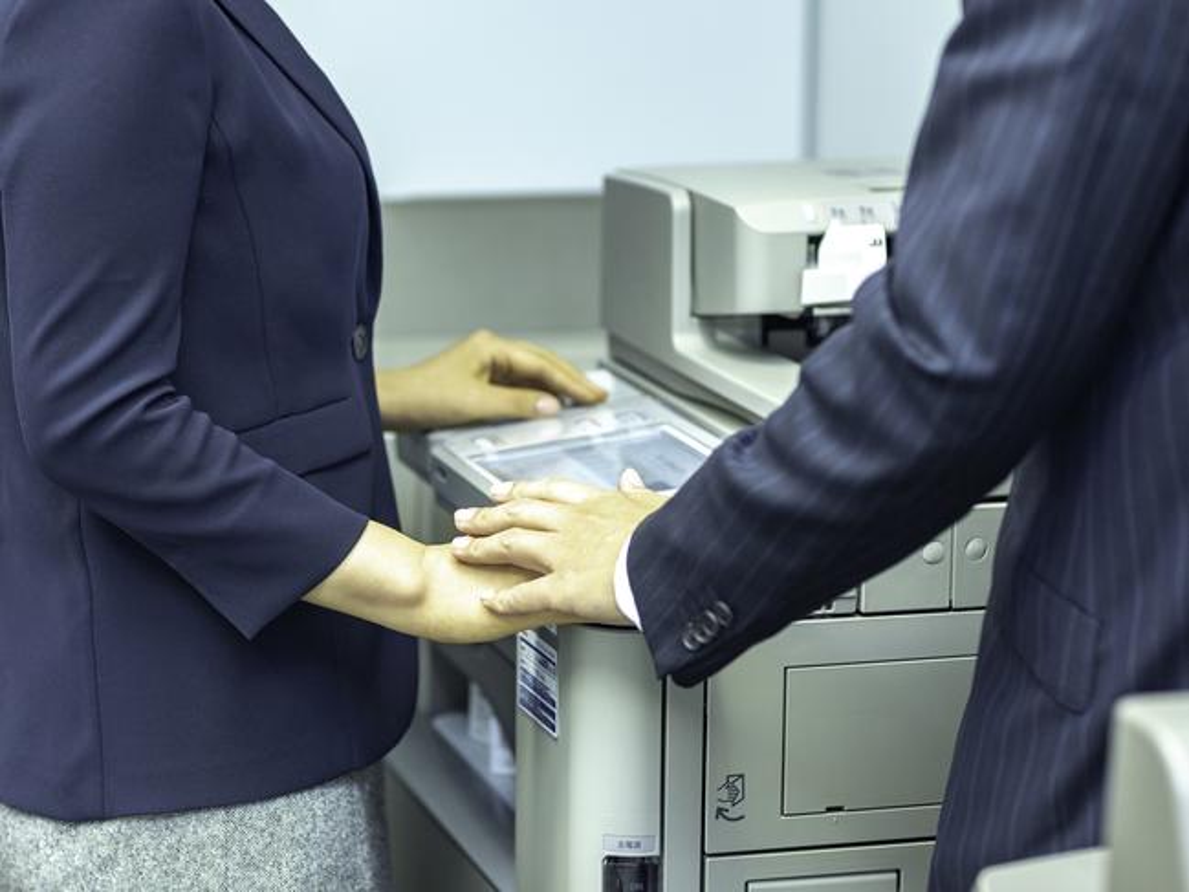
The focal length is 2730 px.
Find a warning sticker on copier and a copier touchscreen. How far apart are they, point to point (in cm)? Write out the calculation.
Warning sticker on copier: at (539, 678), depth ~ 193.1 cm
Copier touchscreen: at (603, 458), depth ~ 210.1 cm
Difference in the image plane ~ 16.1 cm
Depth difference = 210.1 - 193.1 = 17.0 cm
Total distance = sqrt(difference in the image plane**2 + depth difference**2) = sqrt(16.1**2 + 17.0**2) = 23.4 cm
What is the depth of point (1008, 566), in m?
1.634
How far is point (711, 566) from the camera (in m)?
1.663
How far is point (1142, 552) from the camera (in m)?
1.516
